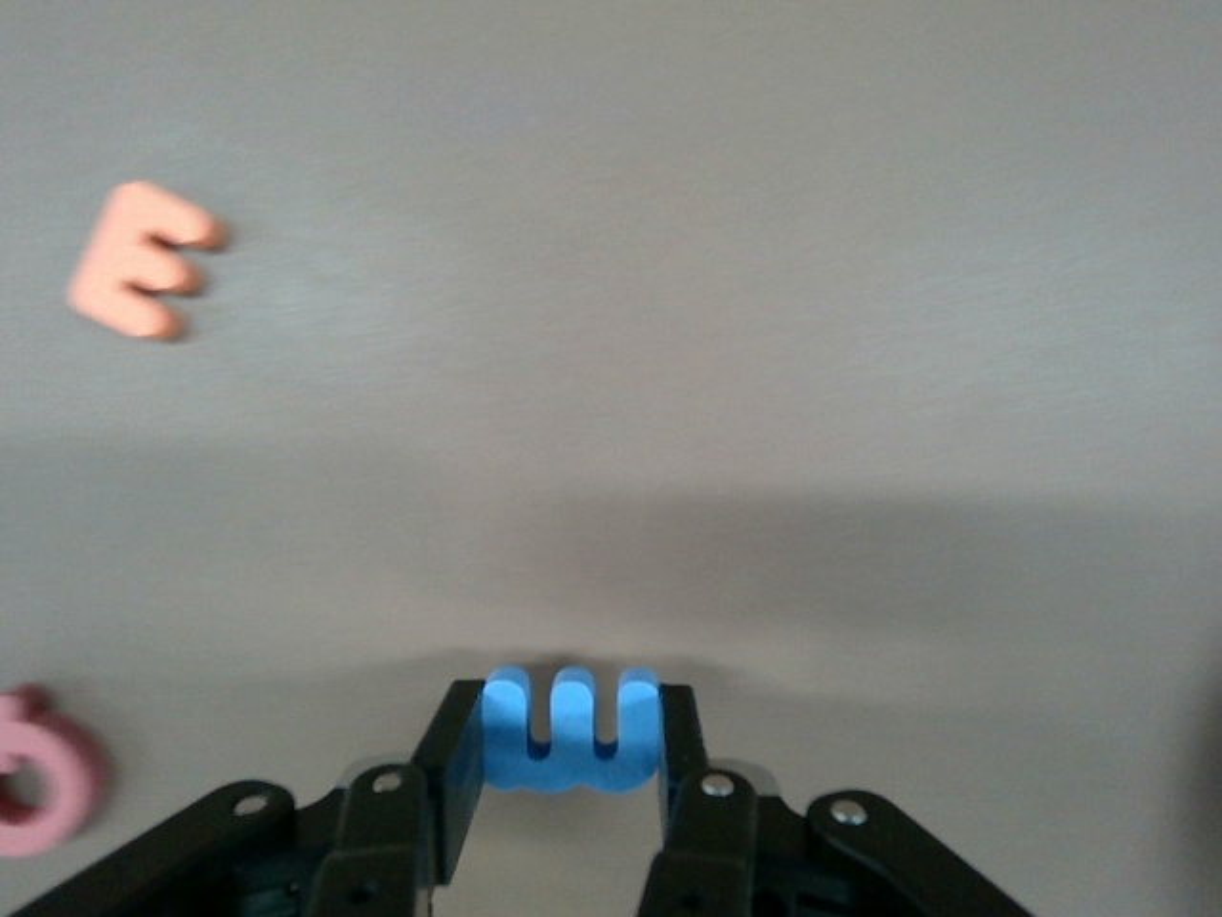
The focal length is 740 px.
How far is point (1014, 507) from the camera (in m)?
0.177
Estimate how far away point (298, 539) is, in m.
0.174
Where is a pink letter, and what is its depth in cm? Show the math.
Location: (37, 772)
Edge pixels: (54, 709), (54, 847)
Span in pixels = 847 - 709 = 138 px
Real span: about 3.1 cm
Distance = focal length * real span / span in pixels = 740 * 3.1 / 138 = 16.6 cm
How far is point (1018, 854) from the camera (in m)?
0.183
